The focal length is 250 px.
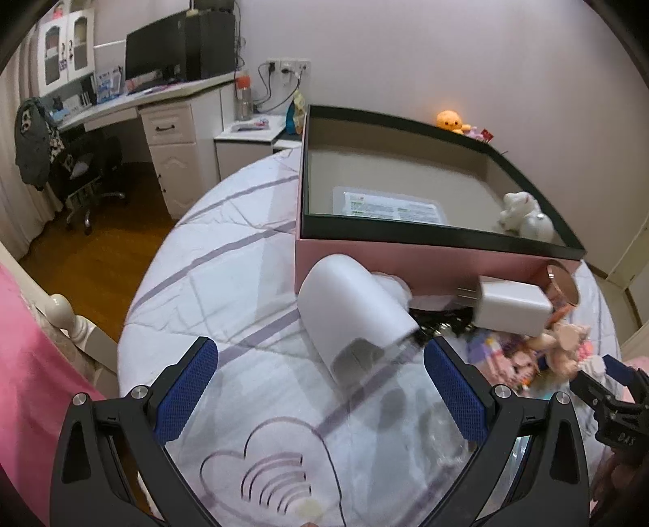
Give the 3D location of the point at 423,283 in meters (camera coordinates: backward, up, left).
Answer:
(-0.150, -0.011, -0.067)

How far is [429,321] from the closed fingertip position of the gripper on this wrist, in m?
0.067

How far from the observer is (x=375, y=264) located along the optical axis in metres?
0.136

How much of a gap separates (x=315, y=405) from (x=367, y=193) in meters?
0.139

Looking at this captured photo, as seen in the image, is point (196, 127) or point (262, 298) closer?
point (262, 298)

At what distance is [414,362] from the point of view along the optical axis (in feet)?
0.413

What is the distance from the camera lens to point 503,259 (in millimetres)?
135

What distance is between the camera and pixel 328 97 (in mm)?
1092

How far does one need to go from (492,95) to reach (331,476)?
61.36 inches

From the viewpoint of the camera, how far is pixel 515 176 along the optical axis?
0.771 ft

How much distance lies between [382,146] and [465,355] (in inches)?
10.60

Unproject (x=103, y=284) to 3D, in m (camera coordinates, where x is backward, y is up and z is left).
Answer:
(-0.894, -0.089, 1.064)

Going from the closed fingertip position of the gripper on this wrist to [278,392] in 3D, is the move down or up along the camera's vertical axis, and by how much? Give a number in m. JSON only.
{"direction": "down", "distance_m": 0.026}

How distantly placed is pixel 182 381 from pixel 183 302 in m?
0.074

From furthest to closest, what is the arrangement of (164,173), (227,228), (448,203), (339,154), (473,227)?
(164,173) > (339,154) > (448,203) > (473,227) > (227,228)

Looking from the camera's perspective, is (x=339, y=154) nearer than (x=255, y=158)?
Yes

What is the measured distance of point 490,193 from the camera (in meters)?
0.278

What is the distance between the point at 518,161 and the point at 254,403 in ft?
5.659

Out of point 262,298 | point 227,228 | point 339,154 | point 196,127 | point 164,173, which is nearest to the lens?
point 262,298

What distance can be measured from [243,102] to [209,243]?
125.8 centimetres

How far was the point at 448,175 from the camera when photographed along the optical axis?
0.287 m

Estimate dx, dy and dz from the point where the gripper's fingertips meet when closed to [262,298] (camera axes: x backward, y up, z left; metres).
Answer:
(-0.014, 0.016, 0.033)

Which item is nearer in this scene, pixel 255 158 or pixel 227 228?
pixel 227 228

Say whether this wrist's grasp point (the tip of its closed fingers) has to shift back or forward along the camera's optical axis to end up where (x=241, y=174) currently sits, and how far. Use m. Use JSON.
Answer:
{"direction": "forward", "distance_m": 0.111}

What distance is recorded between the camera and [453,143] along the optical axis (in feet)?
0.938

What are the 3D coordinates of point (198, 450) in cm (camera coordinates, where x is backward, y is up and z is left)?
(-8.3, -8.6, 5.6)

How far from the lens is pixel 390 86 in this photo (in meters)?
0.989
